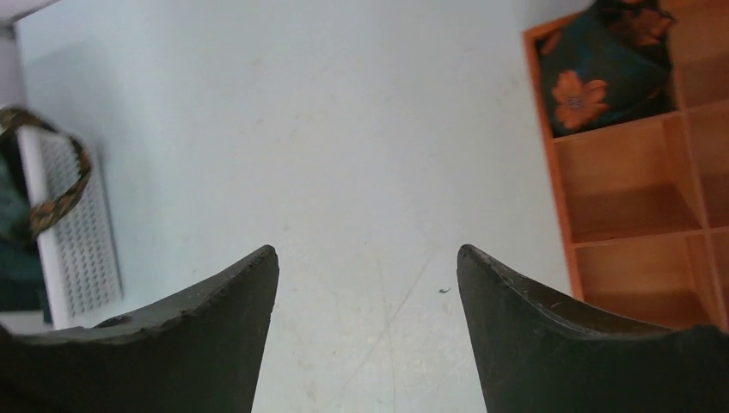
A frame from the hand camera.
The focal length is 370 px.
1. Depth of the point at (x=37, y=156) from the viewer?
48.0 cm.
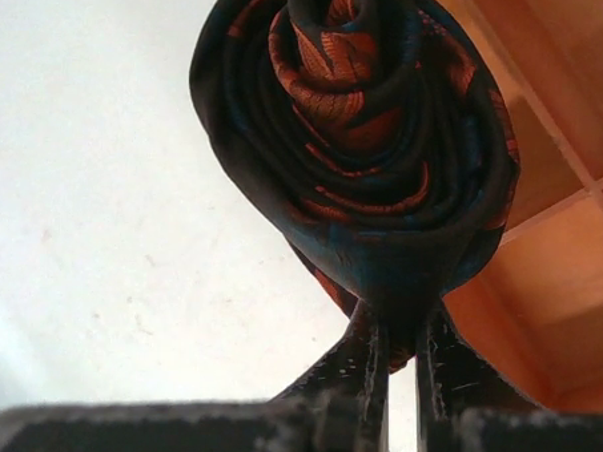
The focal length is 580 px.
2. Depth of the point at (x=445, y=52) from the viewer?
11.3 cm.
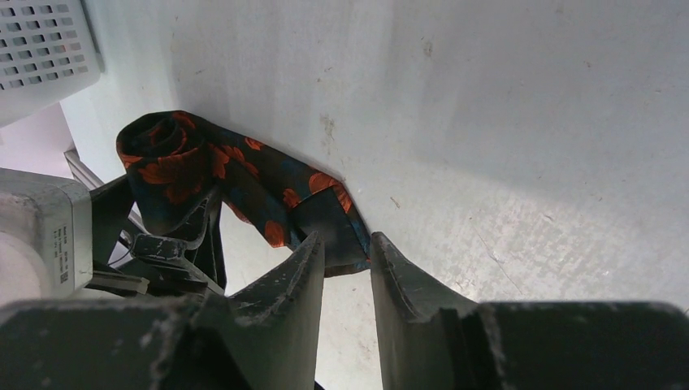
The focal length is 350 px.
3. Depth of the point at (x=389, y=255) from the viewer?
11.0 cm.
